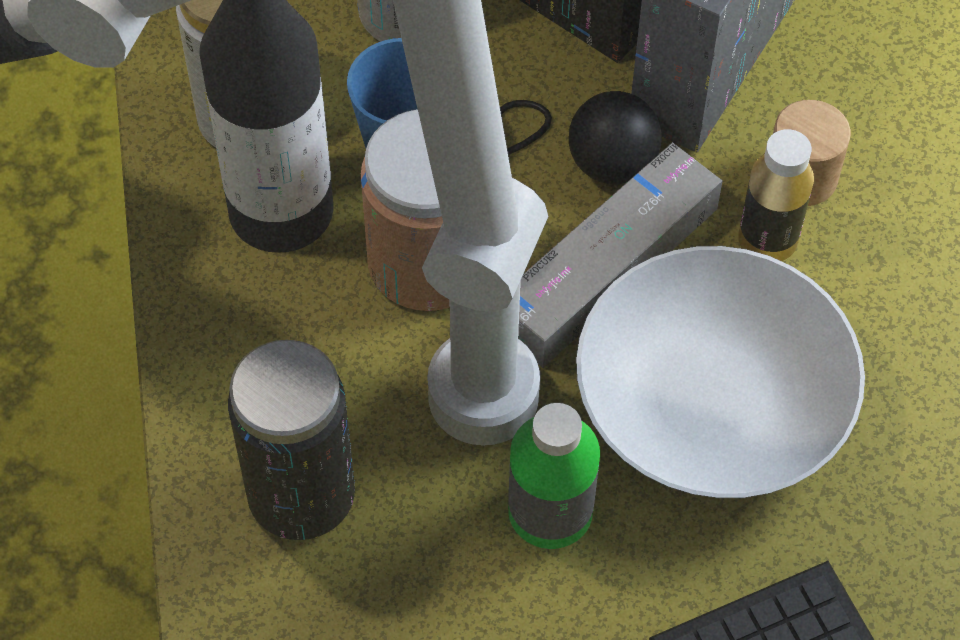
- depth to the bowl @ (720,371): 143 cm.
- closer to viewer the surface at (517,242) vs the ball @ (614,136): The surface at (517,242).
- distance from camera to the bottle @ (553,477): 128 cm.
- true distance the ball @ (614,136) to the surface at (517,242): 26 cm.
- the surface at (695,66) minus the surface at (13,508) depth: -70 cm.
